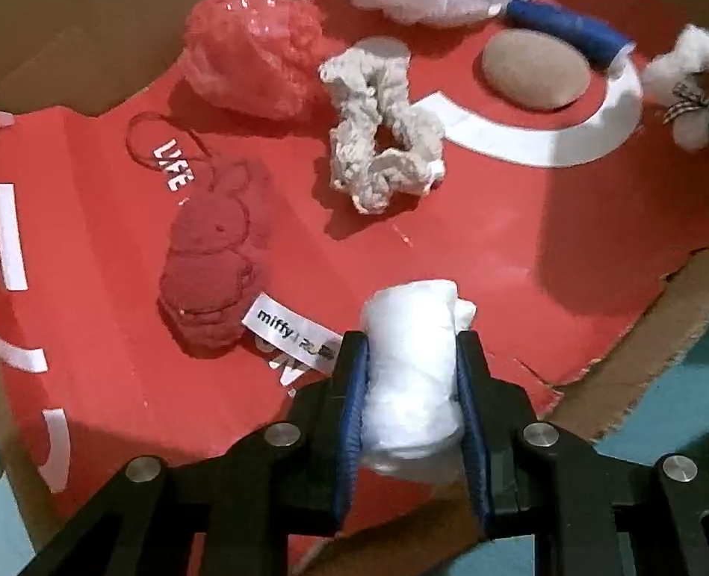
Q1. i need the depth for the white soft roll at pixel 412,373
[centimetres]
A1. 10.5 centimetres

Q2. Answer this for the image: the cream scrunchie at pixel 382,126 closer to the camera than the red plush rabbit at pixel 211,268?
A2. no

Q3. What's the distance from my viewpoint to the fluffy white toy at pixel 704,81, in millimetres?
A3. 140 millimetres

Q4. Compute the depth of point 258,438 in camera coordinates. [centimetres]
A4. 8.3 centimetres

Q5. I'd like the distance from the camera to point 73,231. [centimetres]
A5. 17.2 centimetres

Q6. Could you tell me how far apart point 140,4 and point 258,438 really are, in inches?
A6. 8.8 inches

